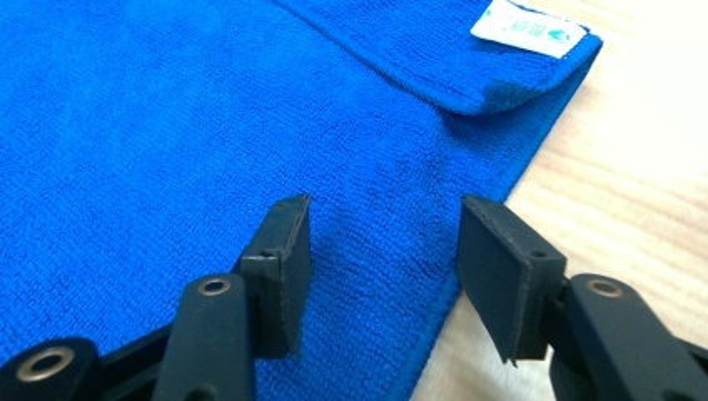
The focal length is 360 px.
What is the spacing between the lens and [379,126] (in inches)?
4.88

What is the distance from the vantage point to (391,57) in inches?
5.60

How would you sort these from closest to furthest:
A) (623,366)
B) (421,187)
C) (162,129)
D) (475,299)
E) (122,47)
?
(623,366)
(475,299)
(421,187)
(162,129)
(122,47)

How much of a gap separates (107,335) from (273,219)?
0.055 meters

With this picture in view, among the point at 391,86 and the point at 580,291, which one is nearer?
the point at 580,291

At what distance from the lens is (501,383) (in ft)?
0.318

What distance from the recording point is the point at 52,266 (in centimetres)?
10.3

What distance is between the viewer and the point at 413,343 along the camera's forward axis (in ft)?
0.295

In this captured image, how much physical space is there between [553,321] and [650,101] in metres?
0.126

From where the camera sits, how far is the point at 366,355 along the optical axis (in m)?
0.087

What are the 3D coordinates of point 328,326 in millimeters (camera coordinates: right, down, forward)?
(-6, 32, 91)

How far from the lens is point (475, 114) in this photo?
0.118m

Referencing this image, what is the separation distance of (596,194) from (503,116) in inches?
1.63

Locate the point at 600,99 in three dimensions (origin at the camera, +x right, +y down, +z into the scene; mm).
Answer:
(97, -40, 142)

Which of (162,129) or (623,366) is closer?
(623,366)

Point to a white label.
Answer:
[528, 27]

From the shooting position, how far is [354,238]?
100mm

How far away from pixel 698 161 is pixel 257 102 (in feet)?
0.529
